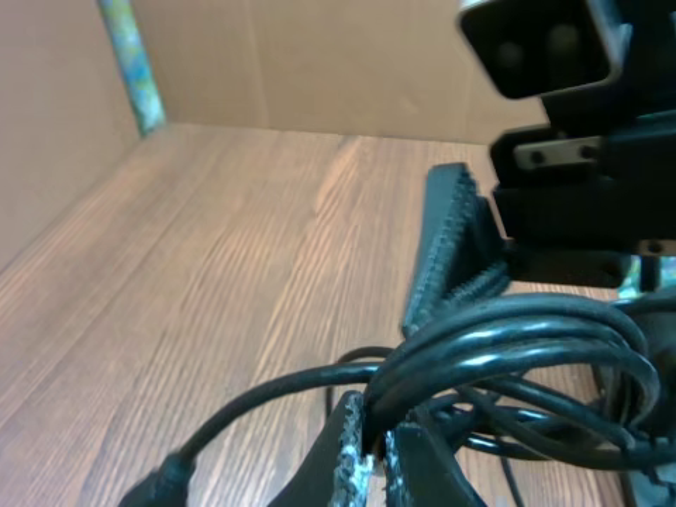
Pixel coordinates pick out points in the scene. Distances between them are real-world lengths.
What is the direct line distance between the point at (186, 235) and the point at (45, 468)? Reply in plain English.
Roughly 13.0 in in a straight line.
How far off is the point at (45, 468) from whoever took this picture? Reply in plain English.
Close to 17.3 in.
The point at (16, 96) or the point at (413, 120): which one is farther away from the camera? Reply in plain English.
Farther: the point at (413, 120)
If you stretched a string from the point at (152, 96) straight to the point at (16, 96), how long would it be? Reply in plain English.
Approximately 12.0 in.
